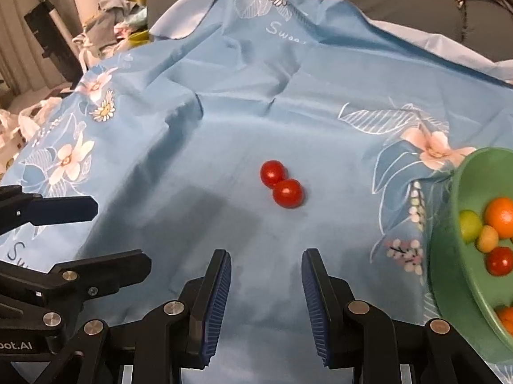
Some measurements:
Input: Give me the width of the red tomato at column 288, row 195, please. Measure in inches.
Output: 1.1 in wide.
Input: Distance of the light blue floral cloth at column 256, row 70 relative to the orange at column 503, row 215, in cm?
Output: roughly 36.6 cm
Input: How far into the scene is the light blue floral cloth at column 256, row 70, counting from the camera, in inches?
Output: About 14.7 in from the camera.
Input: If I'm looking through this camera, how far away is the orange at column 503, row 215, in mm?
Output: Its depth is about 199 mm.
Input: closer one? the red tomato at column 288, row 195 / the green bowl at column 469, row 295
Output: The green bowl, I think.
